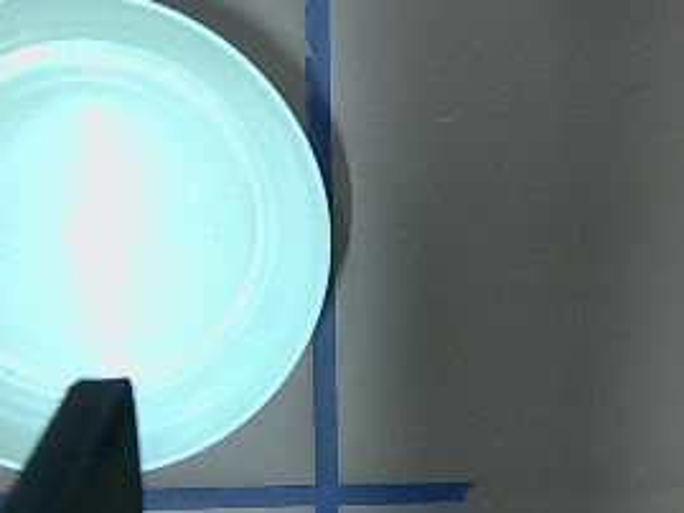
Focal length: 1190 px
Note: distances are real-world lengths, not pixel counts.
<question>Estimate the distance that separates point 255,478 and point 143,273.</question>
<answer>I'd say 104 mm.</answer>
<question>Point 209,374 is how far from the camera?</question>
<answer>I'd say 503 mm.</answer>
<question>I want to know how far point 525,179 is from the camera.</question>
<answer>Maybe 484 mm.</answer>
